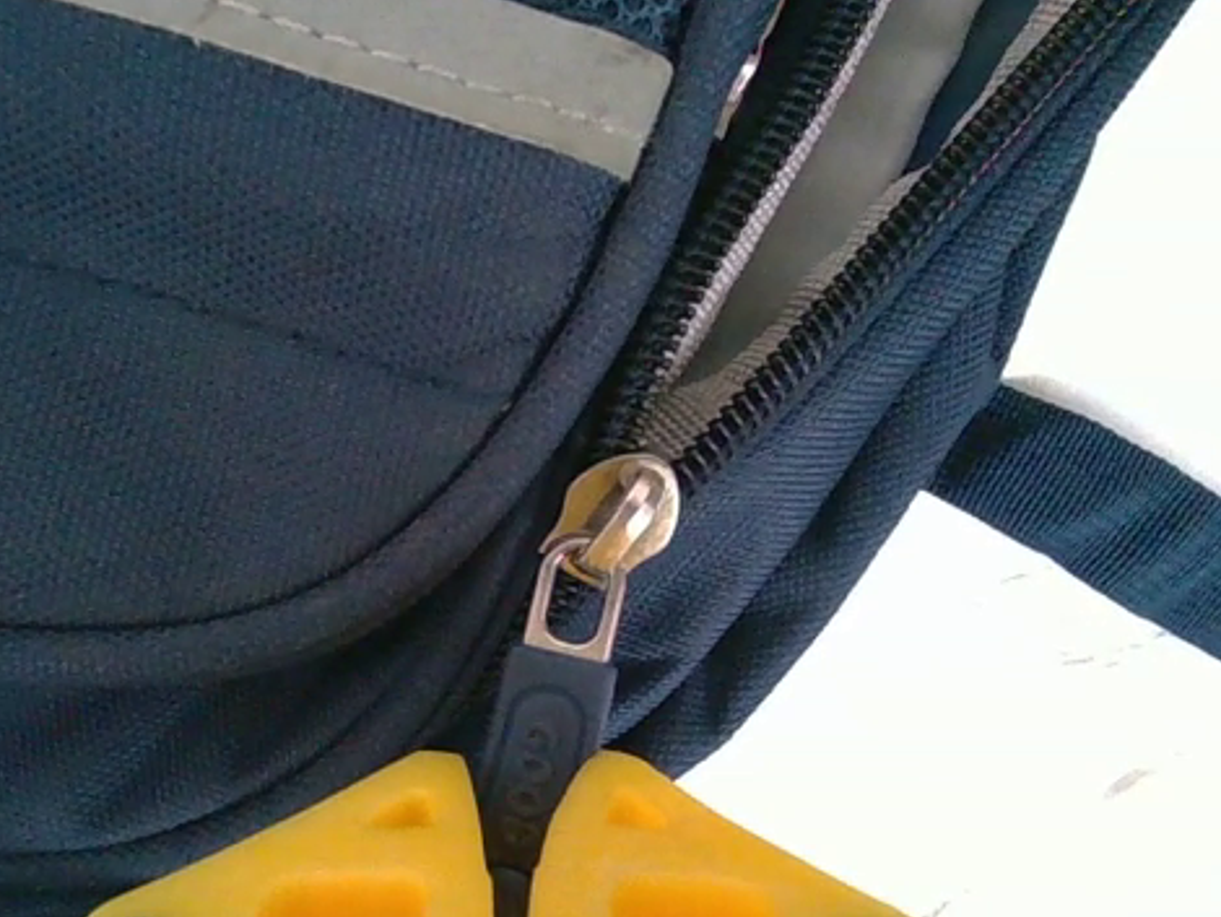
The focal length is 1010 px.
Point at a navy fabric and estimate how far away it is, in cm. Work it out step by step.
Location: (1037, 471)
Opposite edges: (1115, 601), (1189, 478)
Apparent span = sqrt((1189 - 1115)^2 + (601 - 478)^2) = 144 px
Actual span: about 2.6 cm
Depth = focal length * actual span / apparent span = 1010 * 2.6 / 144 = 18.2 cm
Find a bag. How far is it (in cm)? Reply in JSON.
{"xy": [339, 328], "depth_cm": 10.2}
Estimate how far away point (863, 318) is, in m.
0.108
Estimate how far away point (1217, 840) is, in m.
0.208
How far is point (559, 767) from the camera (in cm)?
8.7
